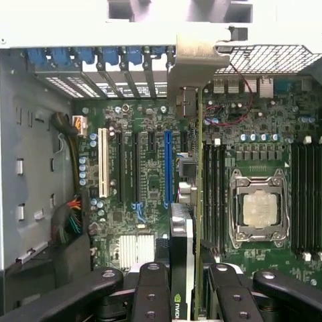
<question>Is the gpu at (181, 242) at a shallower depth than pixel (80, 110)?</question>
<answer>Yes.</answer>
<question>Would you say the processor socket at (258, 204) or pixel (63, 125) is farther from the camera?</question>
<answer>processor socket at (258, 204)</answer>
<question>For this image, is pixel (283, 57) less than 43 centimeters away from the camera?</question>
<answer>Yes.</answer>
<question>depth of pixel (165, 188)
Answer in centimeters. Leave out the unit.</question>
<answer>33.3</answer>
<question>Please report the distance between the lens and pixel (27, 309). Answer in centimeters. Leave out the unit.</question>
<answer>7.7</answer>
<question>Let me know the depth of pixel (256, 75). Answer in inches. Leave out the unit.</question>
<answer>12.0</answer>
